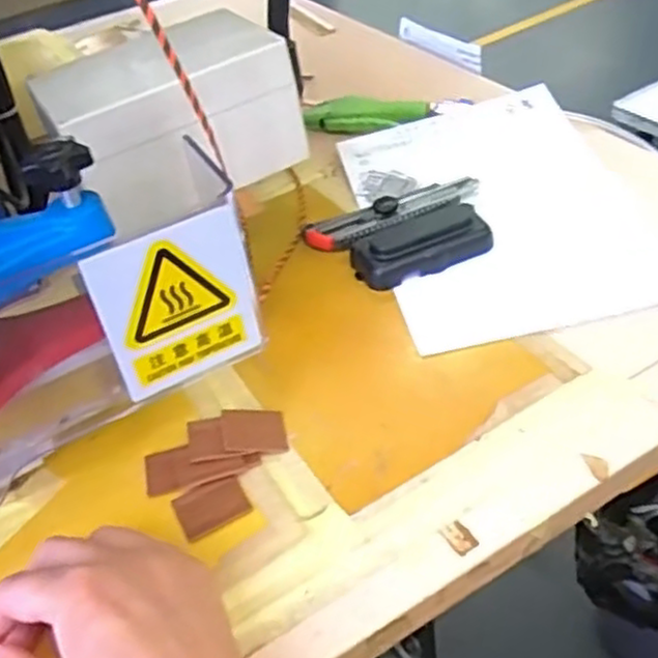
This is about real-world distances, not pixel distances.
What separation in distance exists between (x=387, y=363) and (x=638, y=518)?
29.33 inches

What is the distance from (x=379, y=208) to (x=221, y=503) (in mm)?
288

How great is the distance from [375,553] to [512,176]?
1.228 feet

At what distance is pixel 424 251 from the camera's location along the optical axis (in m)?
0.568

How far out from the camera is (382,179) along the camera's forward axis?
66.9cm

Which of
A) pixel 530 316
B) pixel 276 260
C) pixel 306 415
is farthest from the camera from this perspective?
pixel 276 260

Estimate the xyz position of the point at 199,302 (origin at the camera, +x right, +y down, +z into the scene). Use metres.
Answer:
(-0.069, -0.015, 0.405)

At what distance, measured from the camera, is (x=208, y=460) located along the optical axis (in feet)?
1.481

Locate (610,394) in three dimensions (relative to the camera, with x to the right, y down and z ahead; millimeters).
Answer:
(174, 40, 470)

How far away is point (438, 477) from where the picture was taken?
1.439ft

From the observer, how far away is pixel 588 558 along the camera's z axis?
3.131 feet

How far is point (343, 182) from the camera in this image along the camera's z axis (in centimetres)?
70.0

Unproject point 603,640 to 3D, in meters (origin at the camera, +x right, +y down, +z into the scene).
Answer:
(0.400, 0.453, 1.126)

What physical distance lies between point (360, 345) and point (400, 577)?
173 millimetres

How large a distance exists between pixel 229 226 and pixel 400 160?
1.107ft

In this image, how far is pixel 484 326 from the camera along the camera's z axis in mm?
527

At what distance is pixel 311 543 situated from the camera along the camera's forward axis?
16.18 inches

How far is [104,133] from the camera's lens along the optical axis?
455 mm

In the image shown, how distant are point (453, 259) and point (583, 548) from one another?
21.97 inches

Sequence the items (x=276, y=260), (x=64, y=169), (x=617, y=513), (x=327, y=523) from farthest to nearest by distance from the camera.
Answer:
(x=617, y=513), (x=276, y=260), (x=327, y=523), (x=64, y=169)

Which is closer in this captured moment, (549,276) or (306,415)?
(306,415)

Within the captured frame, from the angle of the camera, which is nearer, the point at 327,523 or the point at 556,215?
the point at 327,523

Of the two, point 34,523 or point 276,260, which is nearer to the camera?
point 34,523
